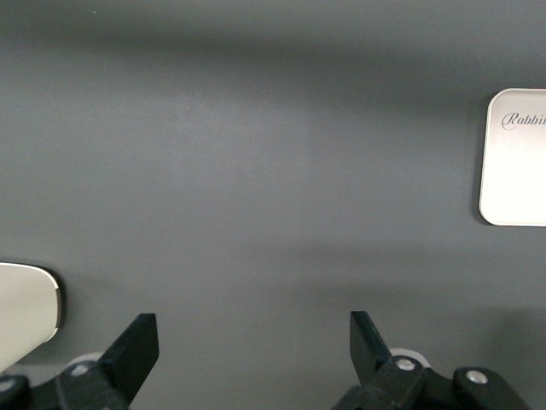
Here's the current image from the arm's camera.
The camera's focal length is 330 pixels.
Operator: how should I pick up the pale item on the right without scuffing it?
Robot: Hold it lightly by its edges and lift it straight up rather than dragging it.
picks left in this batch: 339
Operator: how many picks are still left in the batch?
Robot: There are 339 picks left in the batch.
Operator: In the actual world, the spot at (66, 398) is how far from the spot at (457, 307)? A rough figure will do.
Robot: 62 cm
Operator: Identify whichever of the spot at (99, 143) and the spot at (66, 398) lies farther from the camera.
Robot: the spot at (99, 143)
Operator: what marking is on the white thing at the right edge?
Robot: Cursive lettering starting "Rabbin"
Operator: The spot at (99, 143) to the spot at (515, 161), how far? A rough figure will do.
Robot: 69 cm
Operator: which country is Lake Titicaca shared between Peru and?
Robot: Lake Titicaca is shared between Peru and Bolivia.
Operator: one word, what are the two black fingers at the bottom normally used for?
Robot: Gripping
